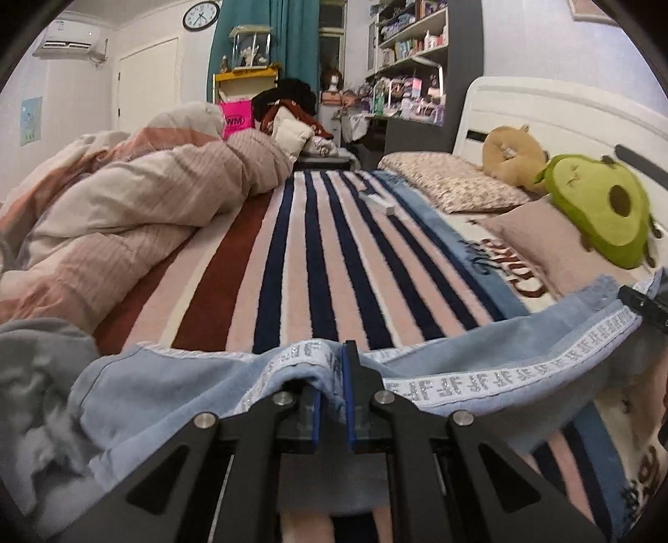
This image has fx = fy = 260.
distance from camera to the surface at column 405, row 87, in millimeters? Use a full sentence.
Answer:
The surface at column 405, row 87 is at a depth of 1505mm.
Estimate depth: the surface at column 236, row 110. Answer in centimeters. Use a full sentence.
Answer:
From the viewpoint of this photo, the surface at column 236, row 110 is 187.4cm away.
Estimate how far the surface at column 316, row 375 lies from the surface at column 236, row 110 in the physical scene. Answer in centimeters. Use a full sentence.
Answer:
The vector from the surface at column 236, row 110 to the surface at column 316, row 375 has a length of 256.8cm.
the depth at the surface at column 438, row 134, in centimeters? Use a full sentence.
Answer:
The surface at column 438, row 134 lies at roughly 112.7cm from the camera.
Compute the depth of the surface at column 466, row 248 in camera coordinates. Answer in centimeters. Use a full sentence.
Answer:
From the lens, the surface at column 466, row 248 is about 51.1cm away.
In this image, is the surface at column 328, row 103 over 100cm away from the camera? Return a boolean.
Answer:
True
